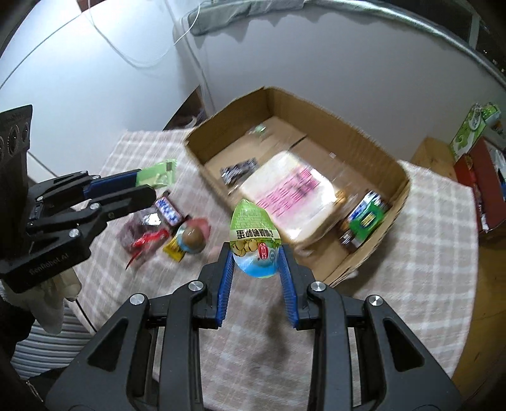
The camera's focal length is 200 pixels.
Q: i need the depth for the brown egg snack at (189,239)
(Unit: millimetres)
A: 229
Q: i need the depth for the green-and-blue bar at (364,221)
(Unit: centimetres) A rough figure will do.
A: 18
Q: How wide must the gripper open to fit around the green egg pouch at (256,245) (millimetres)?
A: 32
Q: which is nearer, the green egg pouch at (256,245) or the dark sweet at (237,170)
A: green egg pouch
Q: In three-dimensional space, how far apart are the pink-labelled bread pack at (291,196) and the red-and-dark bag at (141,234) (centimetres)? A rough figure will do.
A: 21
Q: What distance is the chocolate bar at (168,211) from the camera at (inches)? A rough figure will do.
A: 10
